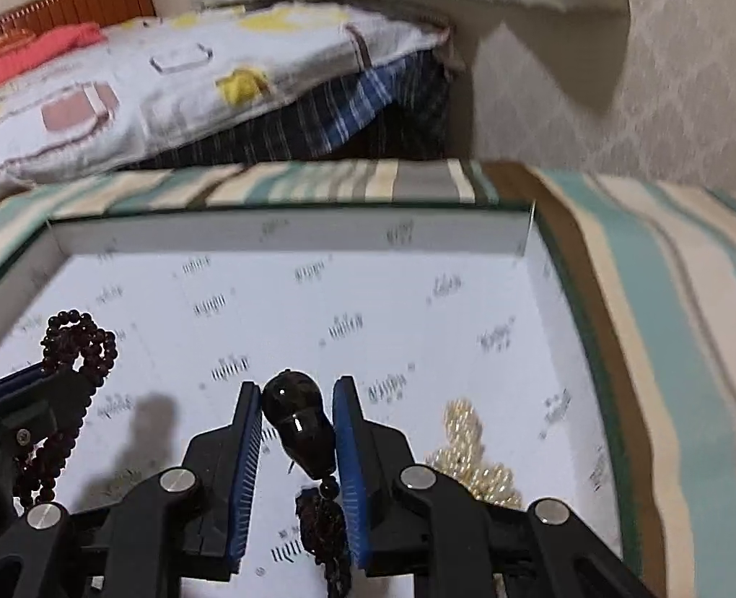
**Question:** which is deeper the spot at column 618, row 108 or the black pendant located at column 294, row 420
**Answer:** The spot at column 618, row 108

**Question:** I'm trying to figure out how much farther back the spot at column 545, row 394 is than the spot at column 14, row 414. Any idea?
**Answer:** About 8.1 centimetres

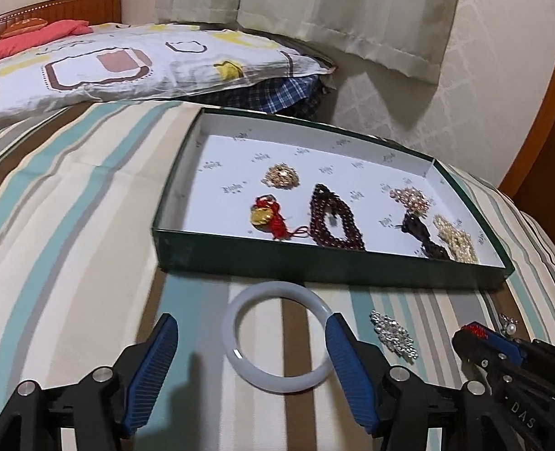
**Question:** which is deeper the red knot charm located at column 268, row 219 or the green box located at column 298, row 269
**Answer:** The red knot charm

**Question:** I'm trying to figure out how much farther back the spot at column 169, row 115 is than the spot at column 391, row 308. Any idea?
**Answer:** About 15.9 centimetres

